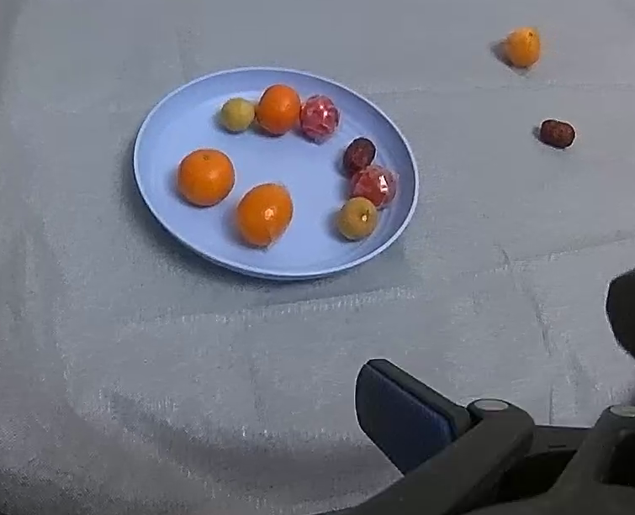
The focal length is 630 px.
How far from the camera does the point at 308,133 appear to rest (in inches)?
18.03

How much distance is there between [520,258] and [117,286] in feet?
0.90

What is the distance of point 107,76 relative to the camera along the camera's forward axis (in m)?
0.48

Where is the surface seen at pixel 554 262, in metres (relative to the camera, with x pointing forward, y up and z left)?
(0.435, -0.006, -0.175)

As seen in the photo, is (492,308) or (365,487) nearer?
(365,487)

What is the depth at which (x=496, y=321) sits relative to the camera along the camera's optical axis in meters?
0.40

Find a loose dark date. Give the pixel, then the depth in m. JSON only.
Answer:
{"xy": [557, 134], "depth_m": 0.504}

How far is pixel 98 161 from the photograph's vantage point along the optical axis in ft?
1.37

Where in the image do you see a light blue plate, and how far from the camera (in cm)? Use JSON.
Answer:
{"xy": [177, 203], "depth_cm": 40.4}

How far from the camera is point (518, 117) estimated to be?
527 mm

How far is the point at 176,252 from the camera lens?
387mm

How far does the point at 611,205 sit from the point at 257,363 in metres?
0.32

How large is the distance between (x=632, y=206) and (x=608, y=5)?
13.31 inches

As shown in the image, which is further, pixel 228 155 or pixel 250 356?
pixel 228 155

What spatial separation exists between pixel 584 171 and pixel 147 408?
0.40 m

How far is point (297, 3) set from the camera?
579mm

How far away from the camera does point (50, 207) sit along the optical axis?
38.5cm

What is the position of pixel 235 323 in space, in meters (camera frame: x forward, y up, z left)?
(0.369, -0.039, 0.048)

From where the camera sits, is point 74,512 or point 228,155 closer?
point 74,512
